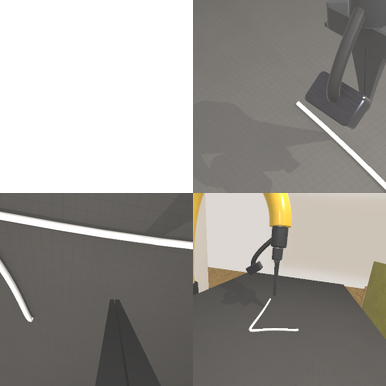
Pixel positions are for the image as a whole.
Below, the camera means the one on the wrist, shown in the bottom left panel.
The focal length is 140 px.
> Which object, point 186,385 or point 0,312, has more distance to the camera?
point 186,385
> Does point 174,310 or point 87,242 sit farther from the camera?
point 174,310
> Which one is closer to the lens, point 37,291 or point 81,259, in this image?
point 81,259
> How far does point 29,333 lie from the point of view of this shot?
roughly 207 mm
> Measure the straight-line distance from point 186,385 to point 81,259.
roughly 343 mm
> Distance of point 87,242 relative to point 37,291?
roughly 85 mm
